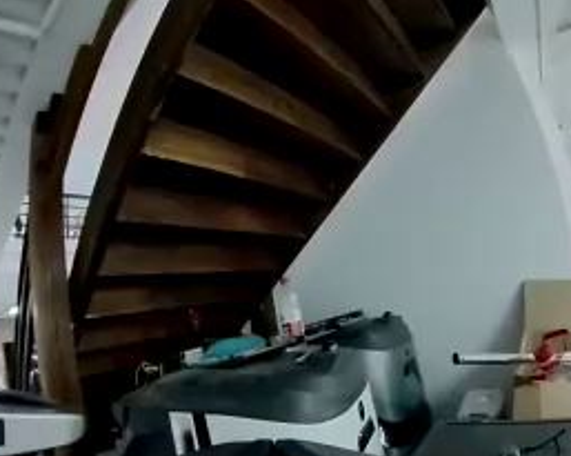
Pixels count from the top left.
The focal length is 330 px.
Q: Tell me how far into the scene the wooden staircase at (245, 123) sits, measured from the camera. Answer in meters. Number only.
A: 1.31
